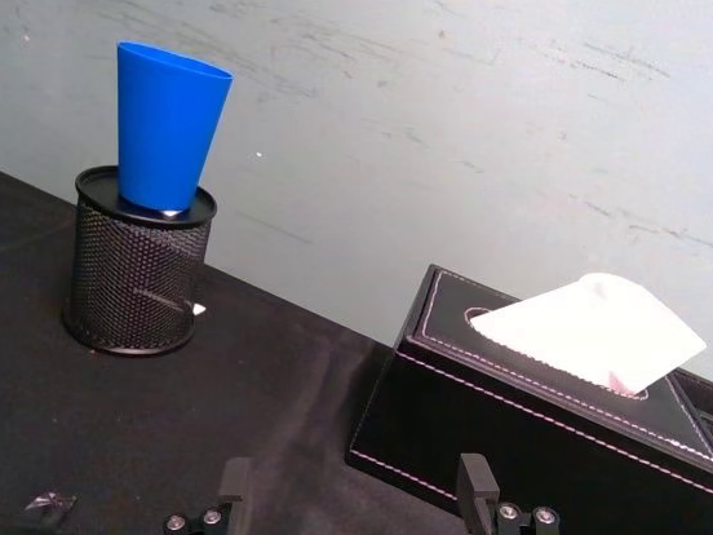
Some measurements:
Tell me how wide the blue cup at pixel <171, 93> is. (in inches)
Roughly 2.0 inches.
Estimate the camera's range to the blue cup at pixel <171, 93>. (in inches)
It's 10.3 inches away.
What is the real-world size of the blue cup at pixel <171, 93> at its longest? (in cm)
Best guess, 9.3 centimeters.
